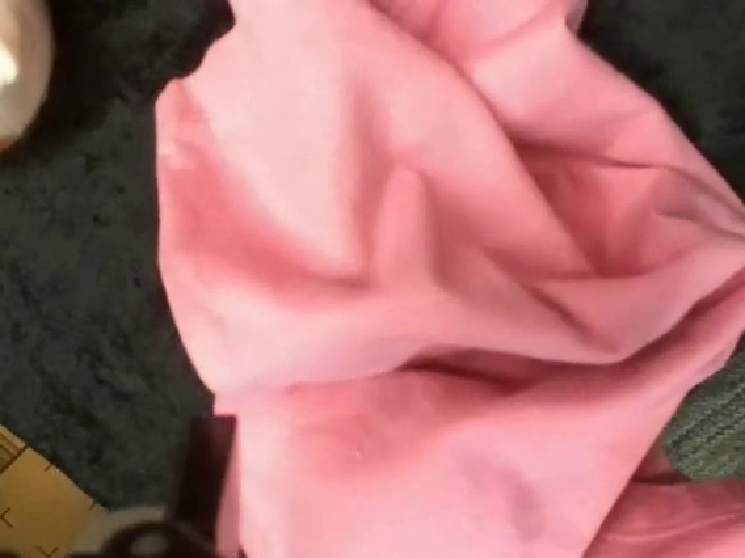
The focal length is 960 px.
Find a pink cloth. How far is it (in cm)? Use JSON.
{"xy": [468, 261], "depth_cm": 19.1}
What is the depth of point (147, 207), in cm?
28.5
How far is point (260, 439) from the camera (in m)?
0.218
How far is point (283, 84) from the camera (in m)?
0.204
